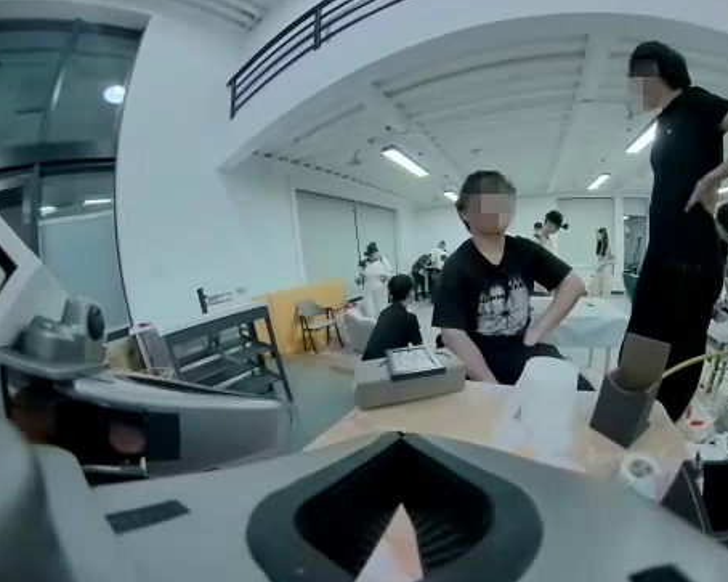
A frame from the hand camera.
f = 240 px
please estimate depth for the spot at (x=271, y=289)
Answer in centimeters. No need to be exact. 320 centimeters
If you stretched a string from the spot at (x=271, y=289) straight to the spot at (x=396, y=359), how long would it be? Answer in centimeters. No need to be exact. 299 centimeters
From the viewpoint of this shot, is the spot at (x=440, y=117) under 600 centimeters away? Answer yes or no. Yes
